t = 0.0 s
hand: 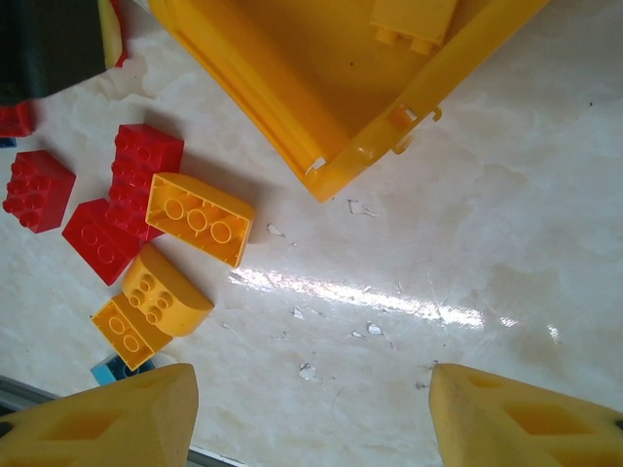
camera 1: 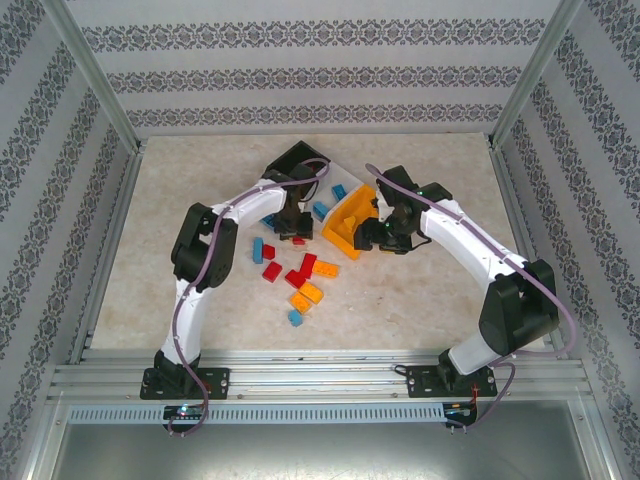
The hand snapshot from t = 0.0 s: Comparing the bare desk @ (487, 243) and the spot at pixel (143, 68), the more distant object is the spot at pixel (143, 68).
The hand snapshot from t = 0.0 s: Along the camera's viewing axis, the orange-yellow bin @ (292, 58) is 19 cm out.
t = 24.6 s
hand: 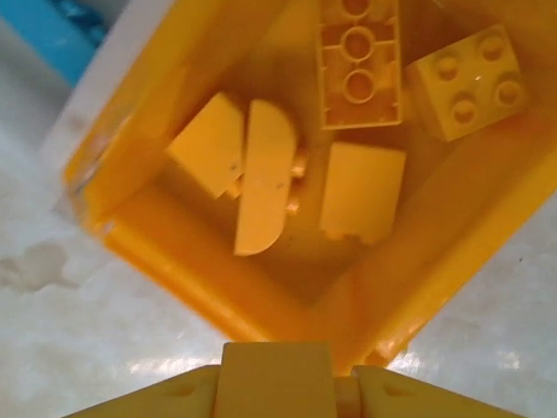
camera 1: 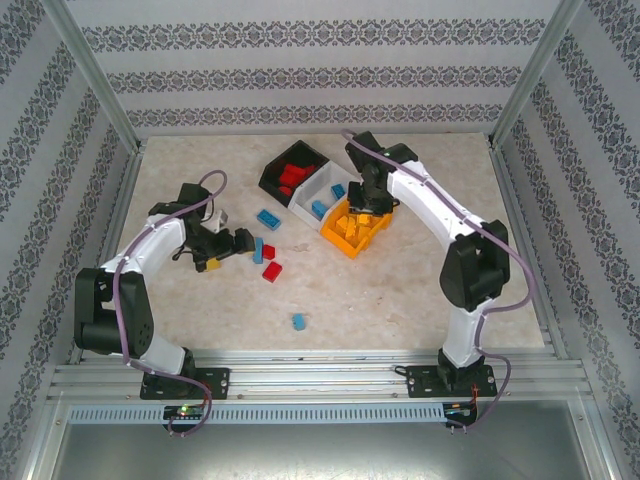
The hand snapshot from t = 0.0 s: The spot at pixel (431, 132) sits 18 cm from the camera.
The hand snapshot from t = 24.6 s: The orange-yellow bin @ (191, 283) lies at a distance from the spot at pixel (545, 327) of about 17 cm.
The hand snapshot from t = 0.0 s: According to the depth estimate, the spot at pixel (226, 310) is 26 cm from the camera.
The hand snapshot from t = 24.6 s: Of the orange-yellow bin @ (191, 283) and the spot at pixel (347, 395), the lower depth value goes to the spot at pixel (347, 395).
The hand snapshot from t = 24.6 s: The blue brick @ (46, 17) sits 19 cm from the camera.
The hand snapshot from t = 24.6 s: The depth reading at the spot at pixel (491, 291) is 22 cm.
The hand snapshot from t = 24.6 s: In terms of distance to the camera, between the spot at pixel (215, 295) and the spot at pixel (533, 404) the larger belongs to the spot at pixel (533, 404).
